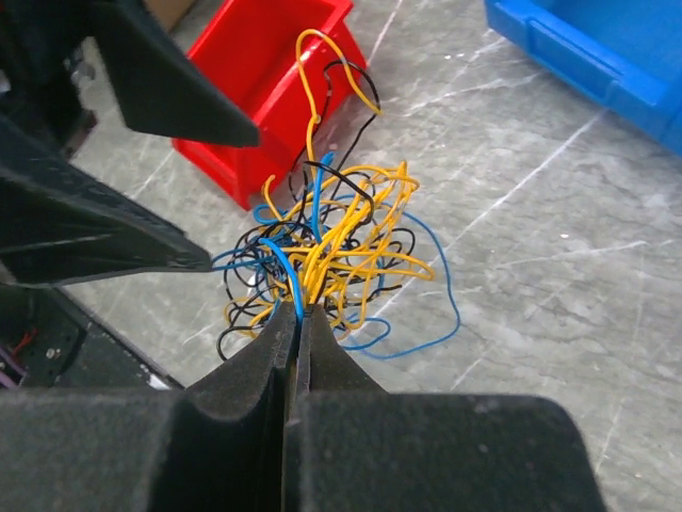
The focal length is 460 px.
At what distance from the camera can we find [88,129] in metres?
0.232

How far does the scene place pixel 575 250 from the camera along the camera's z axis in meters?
0.323

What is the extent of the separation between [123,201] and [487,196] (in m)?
0.269

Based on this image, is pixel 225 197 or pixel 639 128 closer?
pixel 639 128

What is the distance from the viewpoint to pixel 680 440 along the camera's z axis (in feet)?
0.913

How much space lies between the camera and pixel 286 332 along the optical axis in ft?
0.363

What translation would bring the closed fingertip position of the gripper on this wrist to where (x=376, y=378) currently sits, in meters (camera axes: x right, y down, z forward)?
(0.039, 0.074, 0.204)

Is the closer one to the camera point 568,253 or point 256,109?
point 568,253

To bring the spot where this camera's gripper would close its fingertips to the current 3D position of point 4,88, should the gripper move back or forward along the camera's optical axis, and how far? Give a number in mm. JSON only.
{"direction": "forward", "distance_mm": 26}

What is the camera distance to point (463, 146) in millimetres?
370

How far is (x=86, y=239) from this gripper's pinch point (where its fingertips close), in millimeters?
94

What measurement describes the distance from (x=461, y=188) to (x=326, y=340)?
284 millimetres

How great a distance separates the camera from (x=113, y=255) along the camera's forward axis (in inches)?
7.28

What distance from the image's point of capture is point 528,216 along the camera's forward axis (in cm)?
34.0

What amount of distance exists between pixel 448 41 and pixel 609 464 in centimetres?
33.8

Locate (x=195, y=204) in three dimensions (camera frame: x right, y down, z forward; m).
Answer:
(-0.147, -0.052, 0.460)

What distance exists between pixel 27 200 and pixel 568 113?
0.347m

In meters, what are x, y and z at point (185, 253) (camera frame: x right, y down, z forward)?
(-0.062, -0.001, 0.182)

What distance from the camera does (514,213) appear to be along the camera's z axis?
1.129 ft

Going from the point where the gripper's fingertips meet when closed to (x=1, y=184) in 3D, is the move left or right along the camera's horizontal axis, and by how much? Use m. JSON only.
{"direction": "left", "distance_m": 0.106}

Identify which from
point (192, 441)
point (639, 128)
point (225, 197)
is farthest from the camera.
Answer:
point (225, 197)

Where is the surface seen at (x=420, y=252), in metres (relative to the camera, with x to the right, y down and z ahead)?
(0.061, -0.003, 0.363)

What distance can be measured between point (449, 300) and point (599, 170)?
138 millimetres

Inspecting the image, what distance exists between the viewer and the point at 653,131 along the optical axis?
0.292 m

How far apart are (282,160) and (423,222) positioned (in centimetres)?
13.3

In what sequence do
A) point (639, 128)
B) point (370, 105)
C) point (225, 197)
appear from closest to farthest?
point (639, 128), point (370, 105), point (225, 197)
